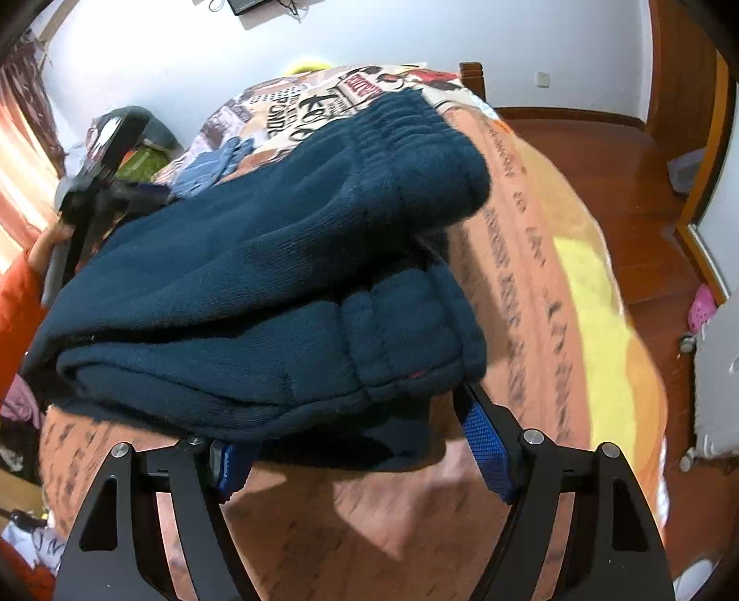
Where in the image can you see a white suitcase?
[720, 379]

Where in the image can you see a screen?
(259, 0)

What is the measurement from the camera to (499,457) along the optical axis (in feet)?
0.22

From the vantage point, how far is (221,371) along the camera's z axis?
79 millimetres

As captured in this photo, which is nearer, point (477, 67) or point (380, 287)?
point (380, 287)

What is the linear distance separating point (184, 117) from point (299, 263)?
1820 millimetres

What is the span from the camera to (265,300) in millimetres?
86

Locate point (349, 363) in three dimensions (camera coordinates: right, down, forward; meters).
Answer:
(-0.006, 0.018, 0.083)

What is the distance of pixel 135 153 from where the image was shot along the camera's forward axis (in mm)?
1087

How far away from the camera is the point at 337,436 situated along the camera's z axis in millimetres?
117

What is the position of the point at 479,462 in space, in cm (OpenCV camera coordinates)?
(3.6, 5.3, 8.1)

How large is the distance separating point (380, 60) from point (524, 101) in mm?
799

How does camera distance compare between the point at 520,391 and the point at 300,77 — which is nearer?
the point at 520,391

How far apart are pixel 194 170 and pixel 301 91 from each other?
305mm

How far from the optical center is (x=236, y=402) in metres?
0.08

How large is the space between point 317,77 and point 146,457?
30.05 inches

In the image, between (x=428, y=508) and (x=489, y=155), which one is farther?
(x=489, y=155)

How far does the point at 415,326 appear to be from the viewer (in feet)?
0.28

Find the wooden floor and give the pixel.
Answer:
(607, 153)

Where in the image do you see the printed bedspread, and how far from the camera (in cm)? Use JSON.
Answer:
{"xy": [536, 286], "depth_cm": 15.7}

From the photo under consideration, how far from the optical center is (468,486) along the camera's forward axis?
10.5cm
